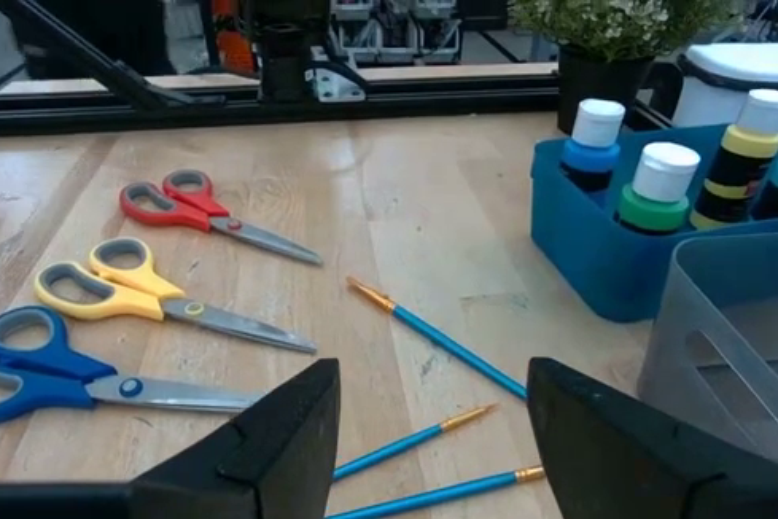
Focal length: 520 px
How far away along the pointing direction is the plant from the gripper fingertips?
Roughly 36.2 cm ahead of the tips.

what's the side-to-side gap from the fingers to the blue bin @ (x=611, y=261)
It's 11.6 cm to the right.

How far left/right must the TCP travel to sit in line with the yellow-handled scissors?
Best guess: 16.9 cm to the left.

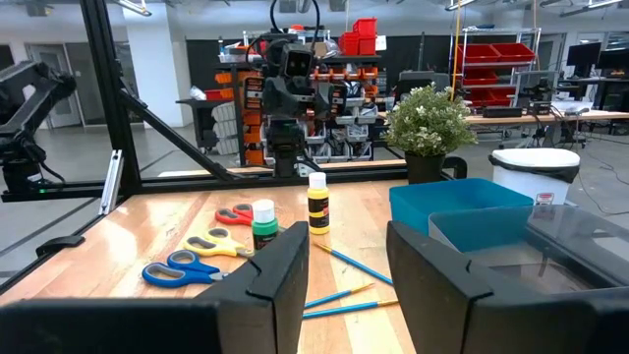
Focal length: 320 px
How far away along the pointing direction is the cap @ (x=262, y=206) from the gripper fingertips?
Roughly 26.1 cm ahead of the tips.

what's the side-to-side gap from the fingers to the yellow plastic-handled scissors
It's 16.3 cm to the left.

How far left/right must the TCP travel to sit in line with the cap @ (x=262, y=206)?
Best guess: 7.7 cm to the left.

